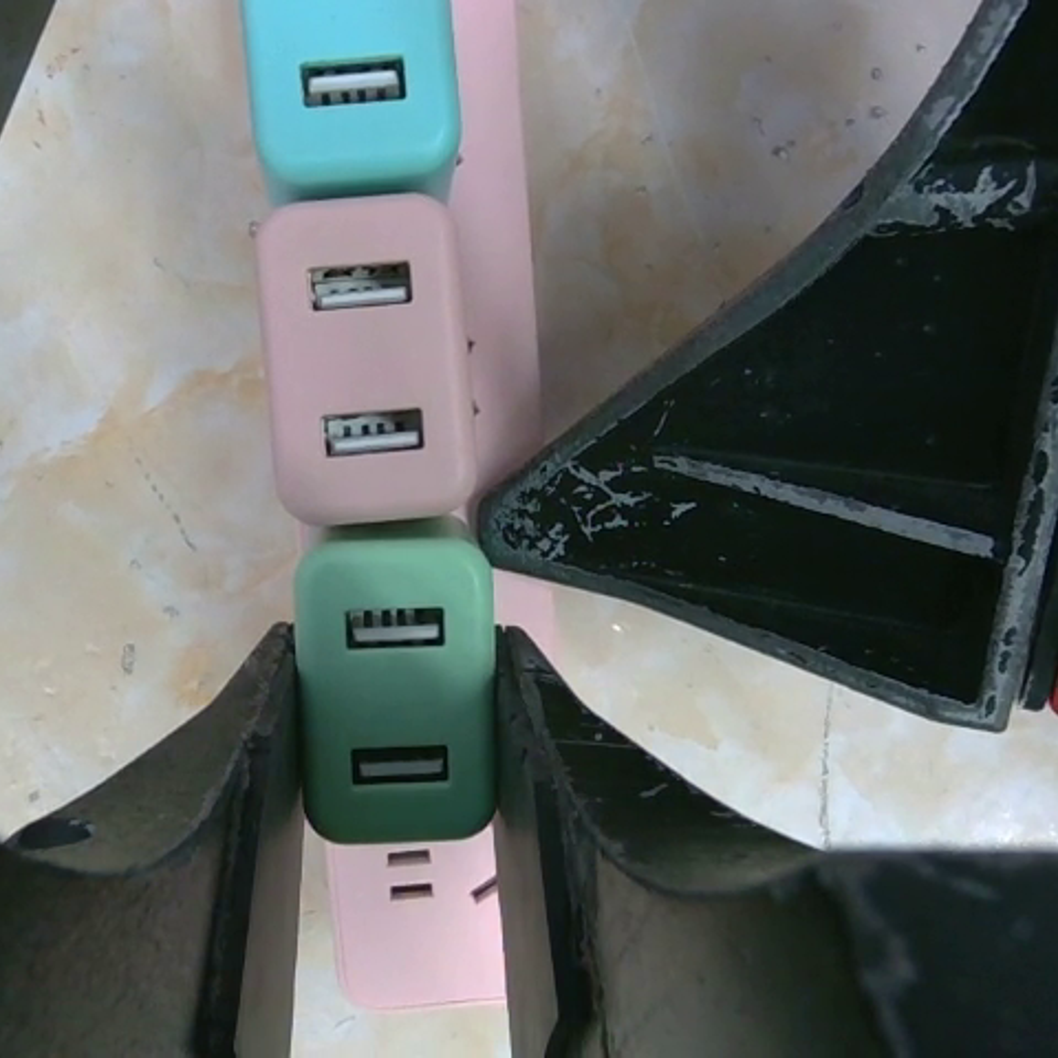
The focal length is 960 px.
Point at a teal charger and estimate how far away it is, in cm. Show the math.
Location: (351, 67)
Opposite edges: (251, 103), (458, 94)
Size in pixels = √((458 - 251)² + (103 - 94)²) = 207 px
Physical size ≈ 2.5 cm
Distance from the camera = focal length · physical size / size in pixels = 960 · 2.5 / 207 = 11.6 cm
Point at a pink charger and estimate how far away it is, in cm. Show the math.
Location: (358, 254)
Opposite edges: (353, 198), (381, 521)
Size in pixels = √((381 - 353)² + (521 - 198)²) = 324 px
Physical size ≈ 3.9 cm
Distance from the camera = focal length · physical size / size in pixels = 960 · 3.9 / 324 = 11.6 cm
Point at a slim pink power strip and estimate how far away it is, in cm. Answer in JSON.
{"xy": [424, 946], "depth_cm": 16.9}
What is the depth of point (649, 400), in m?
0.134
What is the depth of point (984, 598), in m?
0.117
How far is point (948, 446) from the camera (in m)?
0.117
